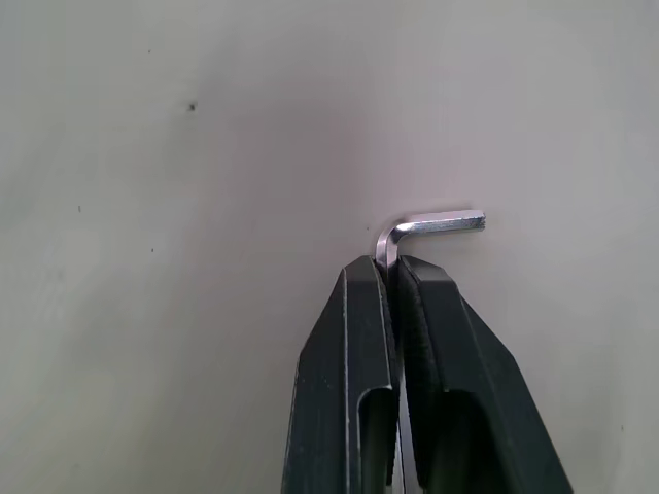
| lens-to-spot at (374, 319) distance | 7 cm |
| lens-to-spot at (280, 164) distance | 10 cm |
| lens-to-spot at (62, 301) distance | 9 cm |
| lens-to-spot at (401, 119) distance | 11 cm |
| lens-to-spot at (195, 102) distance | 11 cm |
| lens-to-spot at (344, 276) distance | 9 cm |
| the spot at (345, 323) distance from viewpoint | 7 cm |
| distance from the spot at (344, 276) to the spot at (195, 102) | 6 cm |
